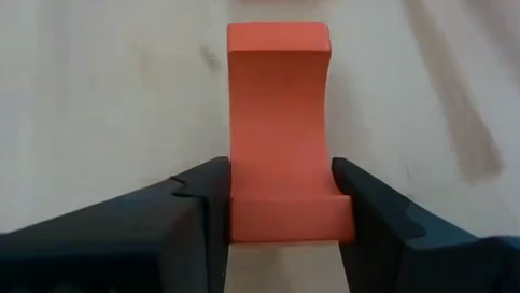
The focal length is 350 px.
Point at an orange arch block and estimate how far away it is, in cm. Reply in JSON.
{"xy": [290, 205], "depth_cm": 8.3}
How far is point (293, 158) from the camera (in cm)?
10.1
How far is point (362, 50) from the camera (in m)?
0.15
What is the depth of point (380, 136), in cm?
14.0
